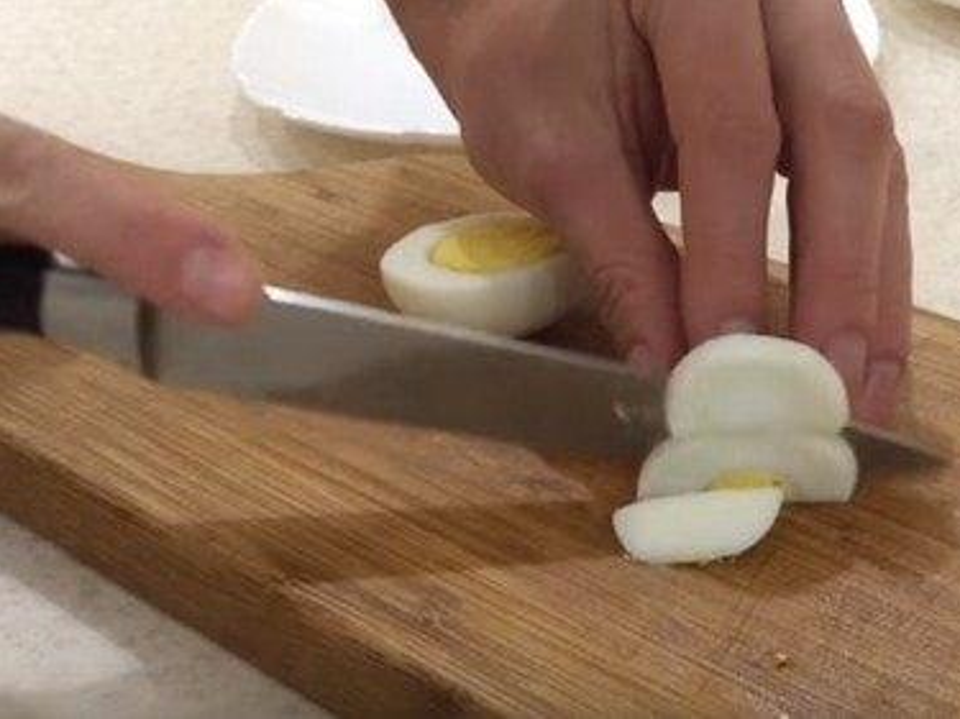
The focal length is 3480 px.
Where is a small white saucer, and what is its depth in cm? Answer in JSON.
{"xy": [369, 57], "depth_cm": 114.1}
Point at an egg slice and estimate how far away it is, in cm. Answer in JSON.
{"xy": [753, 466], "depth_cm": 85.5}
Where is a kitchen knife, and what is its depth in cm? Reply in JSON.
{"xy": [295, 351], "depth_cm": 82.3}
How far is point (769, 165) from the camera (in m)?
0.884
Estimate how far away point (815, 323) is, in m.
0.874
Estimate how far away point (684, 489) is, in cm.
85.8
